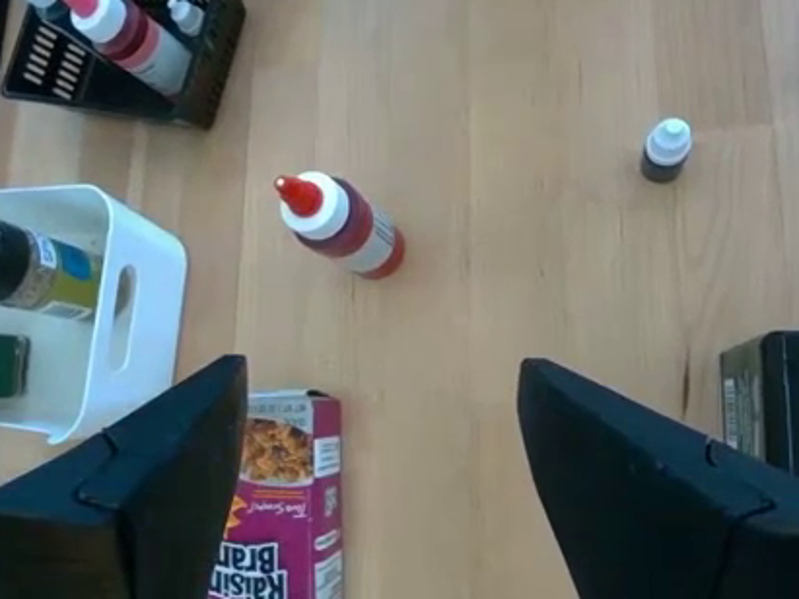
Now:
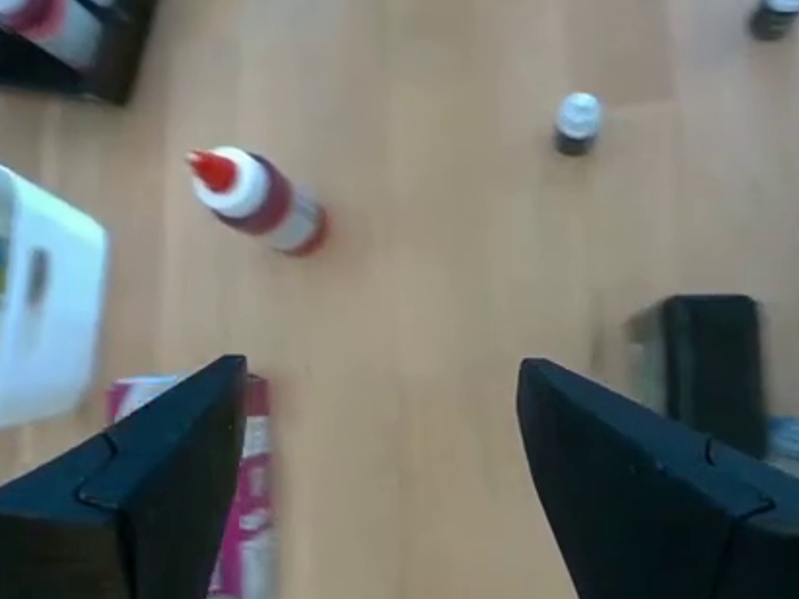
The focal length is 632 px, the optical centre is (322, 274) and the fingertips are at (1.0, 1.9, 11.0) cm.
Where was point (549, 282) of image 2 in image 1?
[634, 313]
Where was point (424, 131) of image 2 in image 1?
[504, 155]
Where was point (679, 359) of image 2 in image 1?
[776, 396]
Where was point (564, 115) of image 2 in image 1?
[653, 142]
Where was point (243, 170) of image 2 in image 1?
[327, 194]
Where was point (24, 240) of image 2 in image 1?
[113, 257]
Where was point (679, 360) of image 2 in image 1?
[777, 398]
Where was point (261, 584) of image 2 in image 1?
out of view
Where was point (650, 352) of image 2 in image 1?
[748, 390]
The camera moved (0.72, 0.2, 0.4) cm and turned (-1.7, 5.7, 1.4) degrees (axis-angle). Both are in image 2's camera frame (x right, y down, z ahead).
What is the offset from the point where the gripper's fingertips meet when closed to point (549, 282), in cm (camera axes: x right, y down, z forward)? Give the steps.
Same point in image 1: (634, 313)
Lens distortion: small, but the shift is too small to rely on once the turn is undone
Depth ≈ 31.0 cm
Right of the camera = (x - centre x) · depth / focal length = (549 - 322) · 31.0 / 632 = 11.1 cm
Down from the camera = (y - centre y) · depth / focal length = (282 - 274) · 31.0 / 632 = 0.4 cm
From the fingertips = (right, down, depth) - fingertips = (11.1, 0.4, 31.0) - (1.0, 1.9, 11.0) = (10.1, -1.5, 20.0) cm
Would closing now pinch that exact spot? no
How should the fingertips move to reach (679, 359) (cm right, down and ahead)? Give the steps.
Same point in image 1: (776, 396)
Lens distortion: small, but the shift is too small to rely on once the turn is undone
Depth ≈ 21.7 cm
Right of the camera = (x - centre x) · depth / focal length = (679 - 322) · 21.7 / 632 = 12.3 cm
Down from the camera = (y - centre y) · depth / focal length = (359 - 274) · 21.7 / 632 = 2.9 cm
From the fingertips = (right, down, depth) - fingertips = (12.3, 2.9, 21.7) - (1.0, 1.9, 11.0) = (11.3, 1.0, 10.7) cm
Would closing now pinch that exact spot? no
